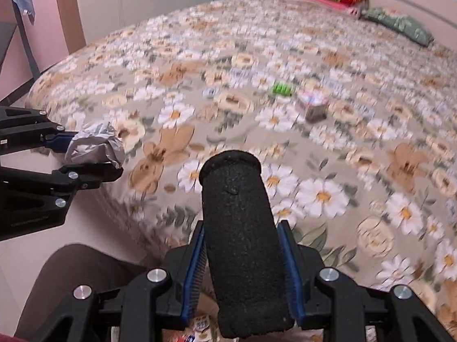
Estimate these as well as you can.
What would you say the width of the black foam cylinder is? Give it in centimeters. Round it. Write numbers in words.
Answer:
three centimetres
